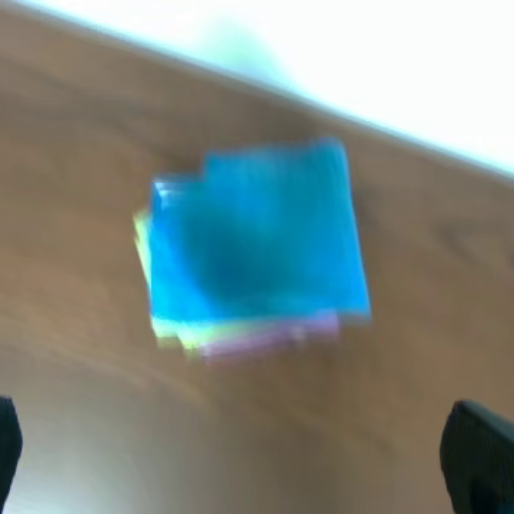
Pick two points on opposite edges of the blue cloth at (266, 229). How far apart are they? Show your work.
Physical size ≈ 15.3 cm
Opposite edges: (151, 235), (354, 226)
Size in pixels = √((354 − 151)² + (235 − 226)²) = 203 px
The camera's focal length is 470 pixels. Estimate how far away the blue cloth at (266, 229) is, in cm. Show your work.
Depth = focal length × physical size ÷ size in pixels = 470 × 15.3 ÷ 203 = 35.4 cm
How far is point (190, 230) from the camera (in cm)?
34.8
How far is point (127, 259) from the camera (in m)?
0.453
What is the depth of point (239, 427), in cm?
42.6
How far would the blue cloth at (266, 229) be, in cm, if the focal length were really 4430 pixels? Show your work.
Depth = focal length × physical size ÷ size in pixels = 4430 × 15.3 ÷ 203 = 333.9 cm
